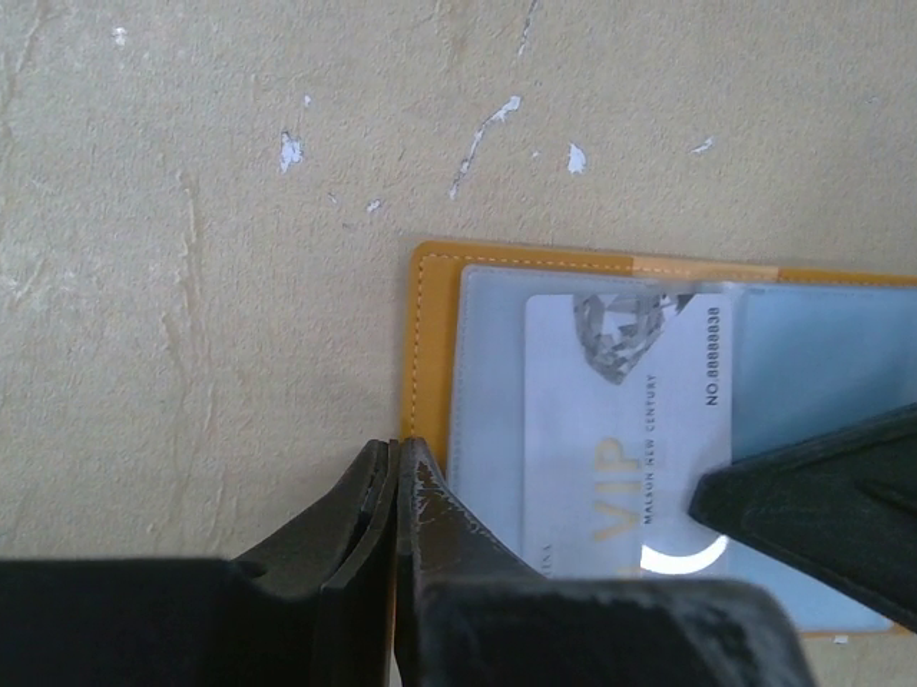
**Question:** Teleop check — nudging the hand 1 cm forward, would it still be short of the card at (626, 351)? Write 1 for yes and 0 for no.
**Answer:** 1

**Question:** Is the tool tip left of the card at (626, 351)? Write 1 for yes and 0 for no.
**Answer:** 1

